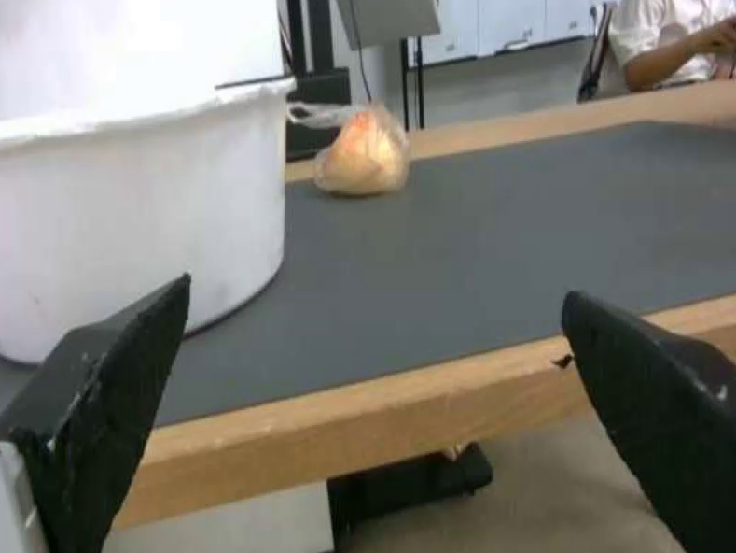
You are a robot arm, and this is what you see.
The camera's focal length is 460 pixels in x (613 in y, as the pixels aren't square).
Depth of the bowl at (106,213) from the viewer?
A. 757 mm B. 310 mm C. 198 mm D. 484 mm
C
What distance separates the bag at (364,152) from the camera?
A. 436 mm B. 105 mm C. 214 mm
A
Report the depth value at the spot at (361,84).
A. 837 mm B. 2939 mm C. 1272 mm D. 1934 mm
B
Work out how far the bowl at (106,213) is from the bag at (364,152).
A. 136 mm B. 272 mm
B
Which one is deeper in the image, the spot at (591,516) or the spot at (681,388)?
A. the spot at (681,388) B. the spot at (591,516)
B
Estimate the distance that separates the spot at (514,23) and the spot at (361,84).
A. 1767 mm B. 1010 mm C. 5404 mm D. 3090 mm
B
